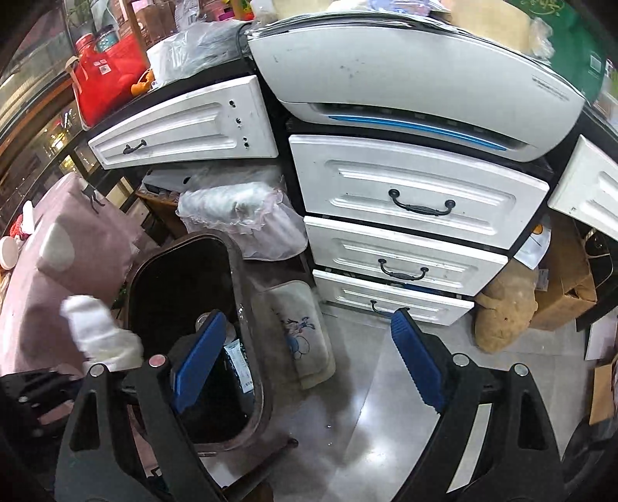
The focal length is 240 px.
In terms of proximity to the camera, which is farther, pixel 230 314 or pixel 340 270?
pixel 340 270

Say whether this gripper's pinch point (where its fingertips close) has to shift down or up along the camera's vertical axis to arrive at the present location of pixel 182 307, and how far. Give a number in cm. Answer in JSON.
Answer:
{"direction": "down", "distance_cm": 7.4}

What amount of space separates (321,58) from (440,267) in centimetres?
42.5

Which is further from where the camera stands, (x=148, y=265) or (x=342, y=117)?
(x=148, y=265)

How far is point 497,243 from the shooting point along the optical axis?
0.342m

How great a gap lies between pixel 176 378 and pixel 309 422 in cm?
71.2

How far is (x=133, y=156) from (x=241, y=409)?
0.695 metres

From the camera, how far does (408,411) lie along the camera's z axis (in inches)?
21.80

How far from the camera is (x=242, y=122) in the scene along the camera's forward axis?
32.1 cm

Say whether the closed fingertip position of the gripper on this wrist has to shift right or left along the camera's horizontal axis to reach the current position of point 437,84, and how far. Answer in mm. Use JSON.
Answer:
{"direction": "right", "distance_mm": 126}

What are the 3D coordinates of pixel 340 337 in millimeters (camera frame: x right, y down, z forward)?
(99, 286, 739)

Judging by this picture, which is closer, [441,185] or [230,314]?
[441,185]

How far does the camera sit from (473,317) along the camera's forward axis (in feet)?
2.201

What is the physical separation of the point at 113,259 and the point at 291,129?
34.8 cm

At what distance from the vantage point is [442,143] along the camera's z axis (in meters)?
0.261

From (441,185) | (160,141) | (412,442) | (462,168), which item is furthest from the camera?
(412,442)

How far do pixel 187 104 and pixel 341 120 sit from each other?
0.262 m

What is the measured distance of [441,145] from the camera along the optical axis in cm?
26.5

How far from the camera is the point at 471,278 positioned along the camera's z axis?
431mm

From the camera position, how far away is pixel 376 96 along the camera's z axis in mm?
214

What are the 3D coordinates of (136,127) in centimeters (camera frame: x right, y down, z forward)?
(-39.8, -28.2, 38.0)

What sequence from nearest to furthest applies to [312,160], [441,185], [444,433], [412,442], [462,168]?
[444,433] → [462,168] → [441,185] → [312,160] → [412,442]

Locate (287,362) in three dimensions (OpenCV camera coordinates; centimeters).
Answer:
(-4.3, 21.3, 41.6)

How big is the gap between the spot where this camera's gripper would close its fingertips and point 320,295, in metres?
0.596

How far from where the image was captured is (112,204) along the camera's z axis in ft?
1.108

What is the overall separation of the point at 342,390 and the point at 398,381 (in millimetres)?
179

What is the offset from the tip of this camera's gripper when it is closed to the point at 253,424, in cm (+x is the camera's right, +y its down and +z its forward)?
(-5.4, 12.8, 4.7)
